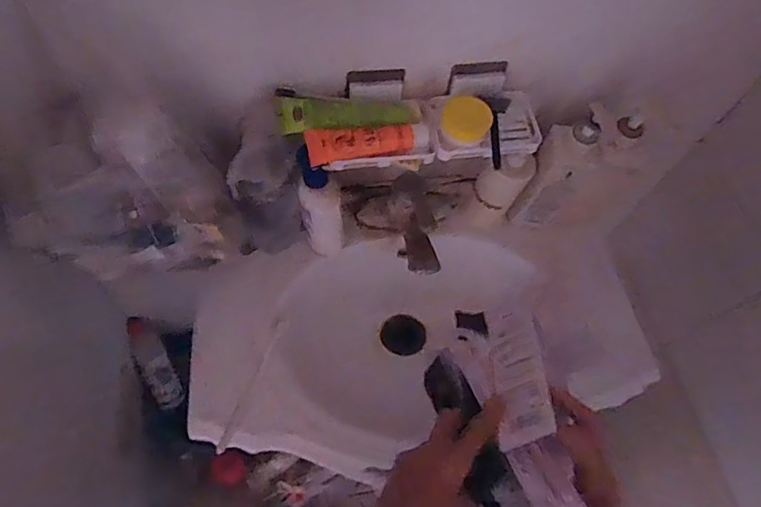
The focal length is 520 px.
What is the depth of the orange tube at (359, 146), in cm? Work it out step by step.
Edges: (306, 150), (429, 141)
Physical size ≈ 14.1 cm
Size in the image = sqrt((429 - 306)^2 + (150 - 141)^2) = 123 px
Depth = focal length * physical size / size in the image = 520 * 14.1 / 123 = 59.6 cm
